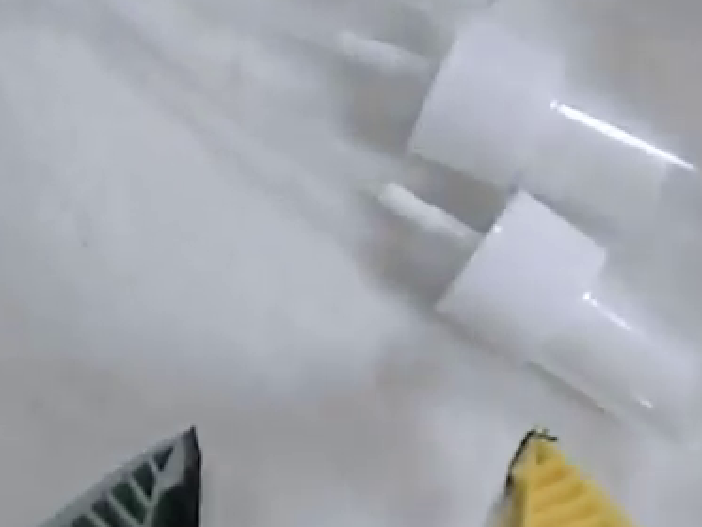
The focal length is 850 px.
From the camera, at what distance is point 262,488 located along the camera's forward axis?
0.149 metres

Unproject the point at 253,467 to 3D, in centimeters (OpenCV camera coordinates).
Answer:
(-1.7, 3.7, 14.9)

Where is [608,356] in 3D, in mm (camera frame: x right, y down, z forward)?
(41, 15, 140)

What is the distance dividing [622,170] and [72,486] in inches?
4.40

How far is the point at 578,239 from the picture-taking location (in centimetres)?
13.7

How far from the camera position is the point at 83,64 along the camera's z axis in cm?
15.7

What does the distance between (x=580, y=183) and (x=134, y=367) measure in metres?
0.084

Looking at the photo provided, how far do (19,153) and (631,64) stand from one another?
108 millimetres

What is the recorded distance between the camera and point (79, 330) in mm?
156

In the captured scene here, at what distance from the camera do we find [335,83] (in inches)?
5.89

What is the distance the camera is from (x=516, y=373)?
14.3cm

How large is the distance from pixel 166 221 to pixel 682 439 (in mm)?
94

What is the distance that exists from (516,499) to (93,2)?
114 millimetres

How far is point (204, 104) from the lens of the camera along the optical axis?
153 millimetres

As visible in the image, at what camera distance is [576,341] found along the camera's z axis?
0.455ft

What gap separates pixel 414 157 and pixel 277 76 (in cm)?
2.8

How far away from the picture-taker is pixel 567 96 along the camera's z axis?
0.142 m

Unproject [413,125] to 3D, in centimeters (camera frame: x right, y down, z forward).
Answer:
(1.0, -2.3, 14.7)
